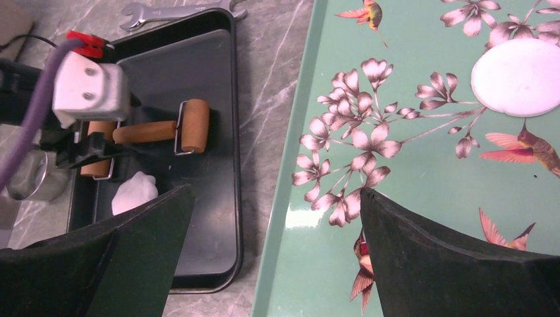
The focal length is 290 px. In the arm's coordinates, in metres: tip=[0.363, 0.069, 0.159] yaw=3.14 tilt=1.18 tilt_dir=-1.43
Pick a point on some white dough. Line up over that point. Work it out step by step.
White dough: pixel (516, 72)
Spot straight below the gripper: (327, 215)
Gap right in the picture: about 0.178 m
Gap up in the picture: about 0.120 m
Picture right, in the arm's axes = (cos(yaw), sin(yaw)) = (cos(3.14), sin(3.14)) = (-1.000, 0.002)
Picture up, in the arm's axes = (-sin(yaw), cos(yaw)) = (-0.002, -1.000)
Move = gap right * picture right + gap up * picture up = 0.178 * (-1.000, 0.002) + 0.120 * (-0.002, -1.000) = (-0.178, -0.120) m
Goal = tip + move = (0.363, 0.069) + (-0.178, -0.120) = (0.185, -0.051) m
Distance to move = sqrt((-0.178)^2 + (-0.120)^2) = 0.215 m
Lined up before the move (within 0.02 m)? 0.215 >= 0.02, so no
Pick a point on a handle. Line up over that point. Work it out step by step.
Handle: pixel (154, 131)
Spot straight below the gripper: (327, 215)
Gap right in the picture: about -0.206 m
Gap up in the picture: about 0.106 m
Picture right, in the arm's axes = (cos(yaw), sin(yaw)) = (cos(3.14), sin(3.14)) = (-1.000, 0.002)
Picture up, in the arm's axes = (-sin(yaw), cos(yaw)) = (-0.002, -1.000)
Move = gap right * picture right + gap up * picture up = -0.206 * (-1.000, 0.002) + 0.106 * (-0.002, -1.000) = (0.206, -0.106) m
Goal = tip + move = (0.363, 0.069) + (0.206, -0.106) = (0.569, -0.037) m
Distance to move = sqrt(0.206^2 + (-0.106)^2) = 0.232 m
Lined up before the move (within 0.02 m)? 0.232 >= 0.02, so no
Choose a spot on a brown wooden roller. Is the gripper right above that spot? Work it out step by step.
Brown wooden roller: pixel (195, 120)
Spot straight below the gripper: (327, 215)
Gap right in the picture: about -0.145 m
Gap up in the picture: about 0.111 m
Picture right, in the arm's axes = (cos(yaw), sin(yaw)) = (cos(3.14), sin(3.14)) = (-1.000, 0.002)
Picture up, in the arm's axes = (-sin(yaw), cos(yaw)) = (-0.002, -1.000)
Move = gap right * picture right + gap up * picture up = -0.145 * (-1.000, 0.002) + 0.111 * (-0.002, -1.000) = (0.145, -0.111) m
Goal = tip + move = (0.363, 0.069) + (0.145, -0.111) = (0.508, -0.042) m
Distance to move = sqrt(0.145^2 + (-0.111)^2) = 0.183 m
Lined up (within 0.02 m)? 0.183 >= 0.02, so no
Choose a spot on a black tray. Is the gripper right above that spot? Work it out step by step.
Black tray: pixel (175, 59)
Spot straight below the gripper: (327, 215)
Gap right in the picture: about -0.204 m
Gap up in the picture: about 0.222 m
Picture right, in the arm's axes = (cos(yaw), sin(yaw)) = (cos(3.14), sin(3.14)) = (-1.000, 0.002)
Picture up, in the arm's axes = (-sin(yaw), cos(yaw)) = (-0.002, -1.000)
Move = gap right * picture right + gap up * picture up = -0.204 * (-1.000, 0.002) + 0.222 * (-0.002, -1.000) = (0.204, -0.222) m
Goal = tip + move = (0.363, 0.069) + (0.204, -0.222) = (0.567, -0.153) m
Distance to move = sqrt(0.204^2 + (-0.222)^2) = 0.301 m
Lined up (within 0.02 m)? 0.301 >= 0.02, so no
